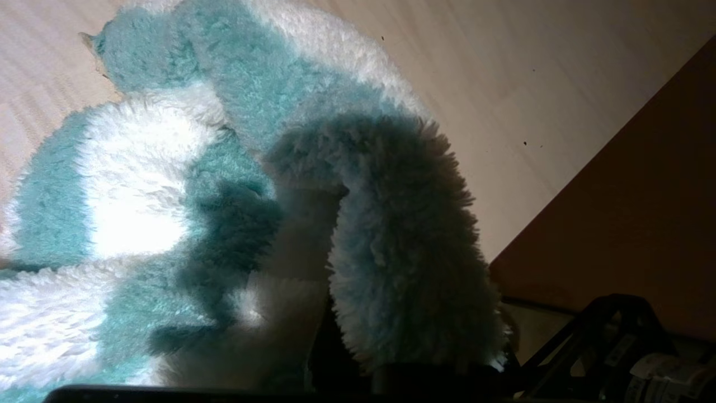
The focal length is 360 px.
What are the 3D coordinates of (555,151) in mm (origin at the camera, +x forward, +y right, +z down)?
(236, 130, -35)

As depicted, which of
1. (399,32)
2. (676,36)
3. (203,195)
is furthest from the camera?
(676,36)

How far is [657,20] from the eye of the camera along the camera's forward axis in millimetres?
282

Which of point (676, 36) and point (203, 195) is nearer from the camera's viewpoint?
point (203, 195)

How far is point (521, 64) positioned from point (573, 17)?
0.064 meters

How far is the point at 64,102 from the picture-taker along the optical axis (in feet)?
0.490

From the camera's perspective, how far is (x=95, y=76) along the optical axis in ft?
0.504

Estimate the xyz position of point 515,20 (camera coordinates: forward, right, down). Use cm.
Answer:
(23.2, 10.2, -12.0)

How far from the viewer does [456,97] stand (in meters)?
0.212

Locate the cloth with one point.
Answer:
[392, 252]

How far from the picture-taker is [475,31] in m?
0.221

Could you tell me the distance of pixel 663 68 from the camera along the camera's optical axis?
0.282 m

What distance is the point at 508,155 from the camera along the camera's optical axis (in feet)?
0.729

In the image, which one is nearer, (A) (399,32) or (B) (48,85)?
(B) (48,85)

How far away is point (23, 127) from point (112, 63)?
0.043 meters

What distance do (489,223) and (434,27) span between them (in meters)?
0.120

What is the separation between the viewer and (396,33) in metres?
0.203

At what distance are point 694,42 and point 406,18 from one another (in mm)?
270
